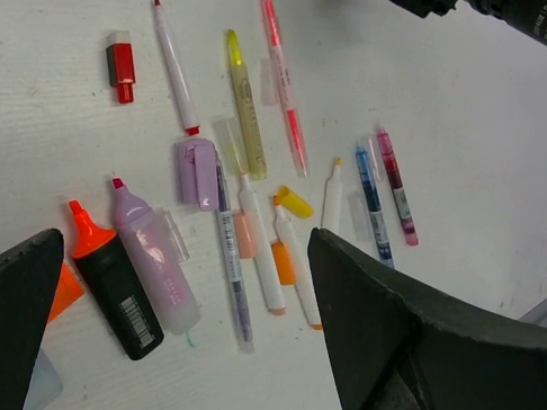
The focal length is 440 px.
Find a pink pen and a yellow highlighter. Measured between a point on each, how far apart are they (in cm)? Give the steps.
Pink pen: at (269, 14), depth ≈ 32.0 cm
Yellow highlighter: at (239, 73), depth ≈ 30.2 cm
Difference in the image plane ≈ 5.3 cm
Depth difference = 32.0 − 30.2 = 1.8 cm
Total distance = √(difference in the image plane² + depth difference²) = √(5.3² + 1.8²) = 5.6 cm
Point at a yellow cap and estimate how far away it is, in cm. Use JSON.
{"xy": [294, 203], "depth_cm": 32.6}
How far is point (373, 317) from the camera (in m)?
0.094
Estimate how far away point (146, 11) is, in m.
0.272
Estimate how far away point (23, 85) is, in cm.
23.2
